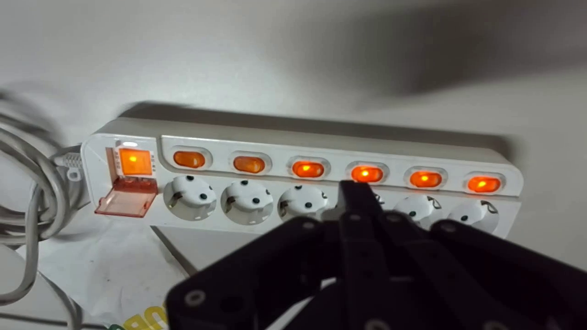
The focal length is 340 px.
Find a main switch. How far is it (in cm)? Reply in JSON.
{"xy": [135, 161], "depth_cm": 24.0}
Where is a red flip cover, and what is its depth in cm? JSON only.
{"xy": [127, 201], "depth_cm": 23.6}
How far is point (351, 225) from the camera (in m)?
0.123
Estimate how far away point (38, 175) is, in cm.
26.0
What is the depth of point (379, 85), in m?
0.246
